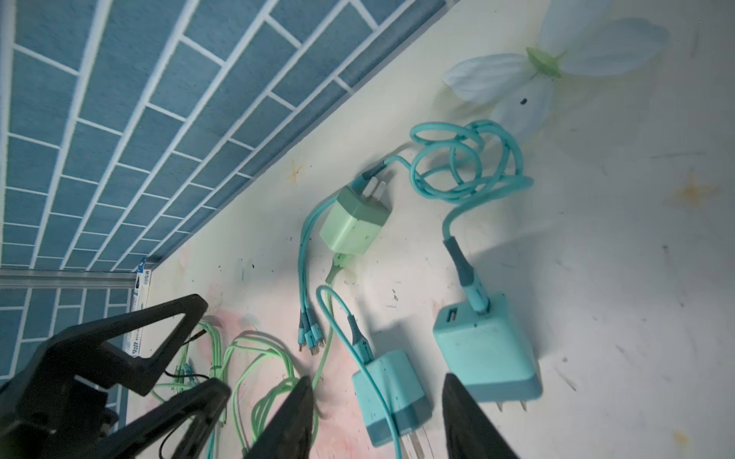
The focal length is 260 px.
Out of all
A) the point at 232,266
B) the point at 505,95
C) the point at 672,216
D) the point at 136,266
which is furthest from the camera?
the point at 136,266

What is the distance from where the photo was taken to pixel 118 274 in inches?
26.36

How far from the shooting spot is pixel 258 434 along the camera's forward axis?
269 millimetres

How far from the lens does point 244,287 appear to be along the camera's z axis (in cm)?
34.5

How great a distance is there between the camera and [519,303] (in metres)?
0.15

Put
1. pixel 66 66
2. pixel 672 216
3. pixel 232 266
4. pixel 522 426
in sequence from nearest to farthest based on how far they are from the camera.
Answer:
pixel 672 216 < pixel 522 426 < pixel 66 66 < pixel 232 266

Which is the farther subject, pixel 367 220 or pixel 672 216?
pixel 367 220

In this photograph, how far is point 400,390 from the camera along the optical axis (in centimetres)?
16.5

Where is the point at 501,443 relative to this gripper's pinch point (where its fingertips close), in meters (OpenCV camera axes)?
(0.033, -0.003, -0.029)

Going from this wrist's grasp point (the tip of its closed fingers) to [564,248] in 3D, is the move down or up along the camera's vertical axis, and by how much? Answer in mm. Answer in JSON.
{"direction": "up", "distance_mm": 46}

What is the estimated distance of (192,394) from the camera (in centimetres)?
12.1

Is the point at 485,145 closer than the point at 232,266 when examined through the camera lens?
Yes

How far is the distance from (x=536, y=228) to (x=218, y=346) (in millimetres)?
392

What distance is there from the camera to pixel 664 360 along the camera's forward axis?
11.8 centimetres

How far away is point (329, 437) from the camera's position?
225mm

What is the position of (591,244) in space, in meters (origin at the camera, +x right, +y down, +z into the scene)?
(0.116, 0.002, 0.139)

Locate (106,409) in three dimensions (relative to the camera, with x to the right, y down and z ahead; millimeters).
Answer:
(-183, 107, 175)

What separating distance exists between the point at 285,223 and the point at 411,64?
0.21 metres

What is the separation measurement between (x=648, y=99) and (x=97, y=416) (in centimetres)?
36.6

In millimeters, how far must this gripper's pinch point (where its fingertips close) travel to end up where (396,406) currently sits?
85

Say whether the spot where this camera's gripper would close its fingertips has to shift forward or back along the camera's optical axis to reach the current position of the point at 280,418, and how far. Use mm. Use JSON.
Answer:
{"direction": "back", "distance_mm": 22}

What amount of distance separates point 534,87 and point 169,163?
1.400 ft

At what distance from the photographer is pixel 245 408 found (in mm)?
308

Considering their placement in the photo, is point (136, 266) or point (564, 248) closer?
point (564, 248)

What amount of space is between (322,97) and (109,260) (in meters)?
0.65

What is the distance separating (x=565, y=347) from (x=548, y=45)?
0.17 meters

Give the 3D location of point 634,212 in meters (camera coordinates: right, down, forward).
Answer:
(0.131, -0.013, 0.130)
